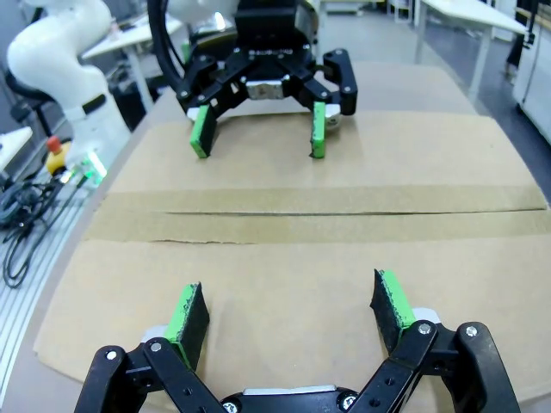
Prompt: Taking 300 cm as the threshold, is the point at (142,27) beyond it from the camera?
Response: no

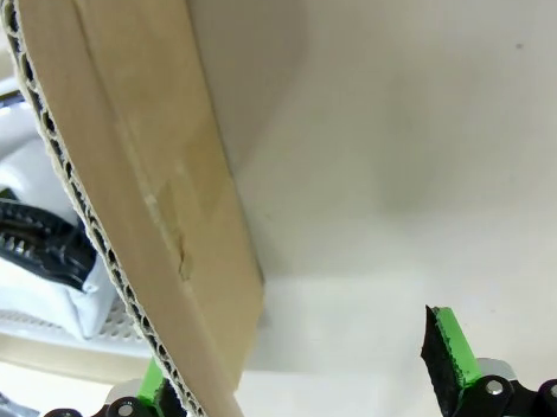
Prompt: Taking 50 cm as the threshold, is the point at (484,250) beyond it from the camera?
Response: no

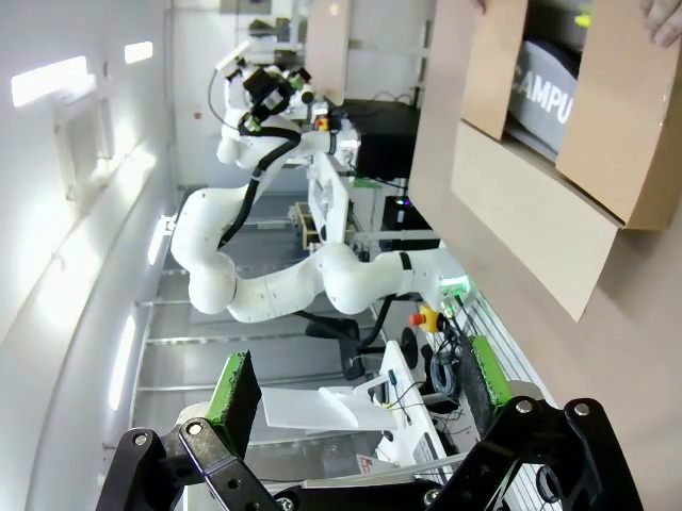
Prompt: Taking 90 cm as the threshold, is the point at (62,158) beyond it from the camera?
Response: yes

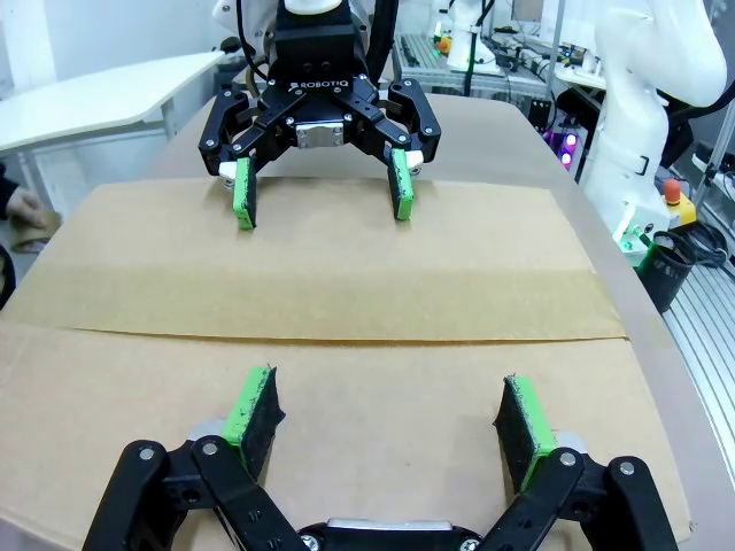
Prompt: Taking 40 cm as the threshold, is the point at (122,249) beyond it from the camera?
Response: no

